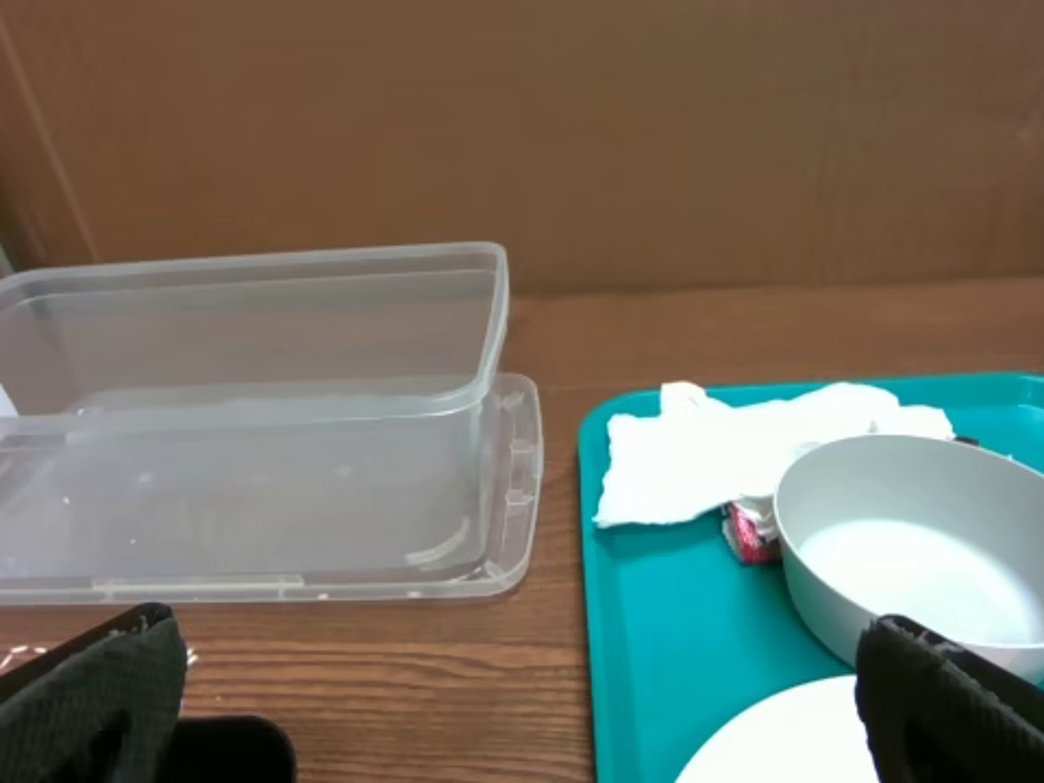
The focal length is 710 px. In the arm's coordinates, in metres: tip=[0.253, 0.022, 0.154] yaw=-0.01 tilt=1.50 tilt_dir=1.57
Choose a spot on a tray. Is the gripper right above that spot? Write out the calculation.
Tray: at (703, 644)
Spot straight below the gripper: below the picture
Gap right in the picture ≈ 0.064 m
Gap up in the picture ≈ 0.132 m
Picture right, in the arm's axes = (cos(yaw), sin(yaw)) = (cos(-0.01), sin(-0.01)) = (1.000, -0.010)
Picture up, in the arm's axes = (-sin(yaw), cos(yaw)) = (0.010, 1.000)
Move = gap right × picture right + gap up × picture up = 0.064 × (1.000, -0.010) + 0.132 × (0.010, 1.000) = (0.065, 0.131) m
New position = tip + move = (0.253, 0.022) + (0.065, 0.131) = (0.318, 0.153) m
Distance to move = √(0.065² + 0.131²) = 0.146 m
Lined up (within 0.02 m)? 0.146 ≥ 0.02, so no
